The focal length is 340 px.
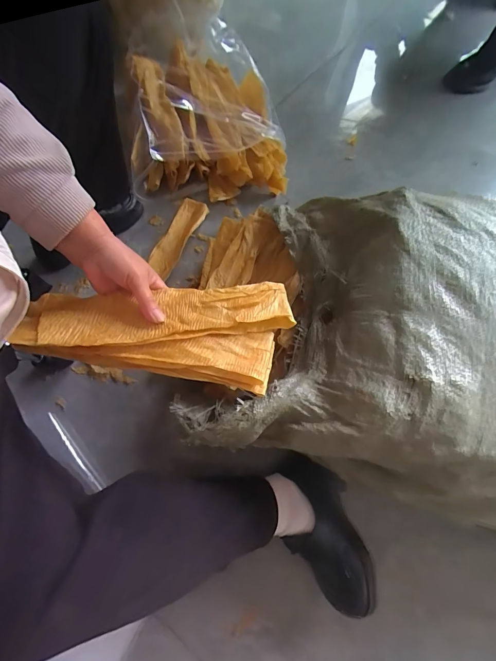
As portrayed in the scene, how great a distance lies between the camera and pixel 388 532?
62.4cm

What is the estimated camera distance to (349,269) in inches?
21.03

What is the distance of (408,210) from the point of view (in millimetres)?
495

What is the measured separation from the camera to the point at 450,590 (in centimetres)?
59.8

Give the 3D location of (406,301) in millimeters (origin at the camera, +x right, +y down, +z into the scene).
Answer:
(219, -39, 468)

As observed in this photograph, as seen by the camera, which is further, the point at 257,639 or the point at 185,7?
the point at 185,7

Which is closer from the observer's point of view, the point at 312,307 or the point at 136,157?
the point at 312,307

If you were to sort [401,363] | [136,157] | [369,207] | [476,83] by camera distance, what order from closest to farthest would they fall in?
[401,363]
[369,207]
[136,157]
[476,83]

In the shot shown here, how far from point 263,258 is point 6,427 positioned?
0.51 meters

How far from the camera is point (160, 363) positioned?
0.38 m

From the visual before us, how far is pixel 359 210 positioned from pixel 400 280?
0.15 metres

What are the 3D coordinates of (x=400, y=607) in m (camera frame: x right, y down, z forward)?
(0.267, 0.487, 0.595)

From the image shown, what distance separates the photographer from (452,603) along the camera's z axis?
589mm

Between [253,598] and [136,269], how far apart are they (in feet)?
1.92

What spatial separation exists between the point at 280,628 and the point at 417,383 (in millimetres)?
483

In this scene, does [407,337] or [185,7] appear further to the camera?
[185,7]

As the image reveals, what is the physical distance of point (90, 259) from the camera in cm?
39.9

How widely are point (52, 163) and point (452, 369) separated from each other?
1.734ft

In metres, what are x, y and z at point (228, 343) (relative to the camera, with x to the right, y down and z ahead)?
(-0.023, 0.015, 0.399)

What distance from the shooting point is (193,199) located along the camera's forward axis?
2.605 feet

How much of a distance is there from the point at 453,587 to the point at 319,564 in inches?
10.80

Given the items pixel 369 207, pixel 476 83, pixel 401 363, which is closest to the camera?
pixel 401 363

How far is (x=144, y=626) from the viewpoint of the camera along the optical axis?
57.1 centimetres
